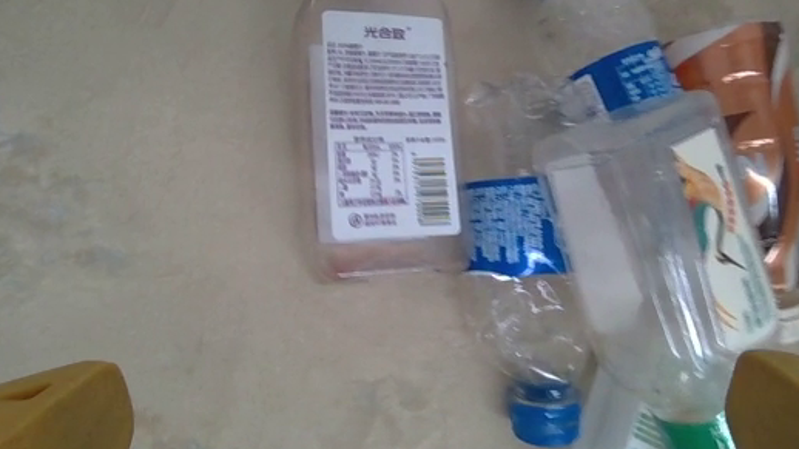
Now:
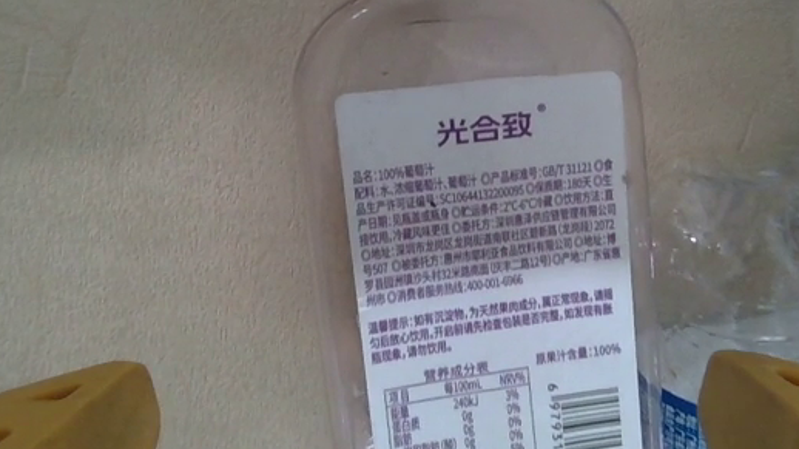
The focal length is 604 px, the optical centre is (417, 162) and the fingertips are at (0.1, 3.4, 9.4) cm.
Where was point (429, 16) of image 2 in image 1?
out of view
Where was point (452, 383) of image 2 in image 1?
[366, 144]
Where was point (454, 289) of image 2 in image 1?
[369, 102]
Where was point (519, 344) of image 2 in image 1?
[398, 131]
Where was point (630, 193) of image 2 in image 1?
[447, 70]
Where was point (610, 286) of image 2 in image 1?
[439, 111]
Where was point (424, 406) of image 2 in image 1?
[353, 153]
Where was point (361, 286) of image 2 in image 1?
[327, 92]
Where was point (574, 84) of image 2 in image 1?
[423, 21]
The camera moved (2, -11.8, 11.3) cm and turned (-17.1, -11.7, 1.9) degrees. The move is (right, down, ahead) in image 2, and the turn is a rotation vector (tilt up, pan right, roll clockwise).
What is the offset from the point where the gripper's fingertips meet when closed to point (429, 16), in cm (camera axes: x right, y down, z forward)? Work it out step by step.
In image 1: out of view, so can't triangulate
Depth ≈ 10.7 cm
Right of the camera = (x - centre x) * depth / focal length = (429 - 417) * 10.7 / 604 = 0.2 cm
Down from the camera = (y - centre y) * depth / focal length = (16 - 162) * 10.7 / 604 = -2.6 cm
From the fingertips = (right, down, depth) - fingertips = (0.2, -2.6, 10.7) - (0.1, 3.4, 9.4) = (0.1, -6.0, 1.3) cm
Between the fingers? no
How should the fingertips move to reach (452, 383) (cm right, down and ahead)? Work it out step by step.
In image 1: (366, 144)
Lens distortion: small
Without the rotation = (366, 144) rotated by (17.1, 11.7, -1.9) degrees = (488, -45)
Parallax in y = -45 - 383 = -428 px
Pixels from centre = -45 - 162 = -207 px
Depth = (focal length * move down - pixels from centre * move ahead) / parallax = (604 * (-11.8) - (-207) * 11.3) / (-428) = (-7127.2 - (-2339.1)) / (-428) = -4788.1 / (-428) = 11.2 cm
Right of the camera = (x - centre x) * depth / focal length = (452 - 417) * 11.2 / 604 = 0.6 cm
Down from the camera = (y - centre y) * depth / focal length = (383 - 162) * 11.2 / 604 = 4.1 cm
From the fingertips = (right, down, depth) - fingertips = (0.6, 4.1, 11.2) - (0.1, 3.4, 9.4) = (0.5, 0.7, 1.8) cm
Between the fingers? maybe
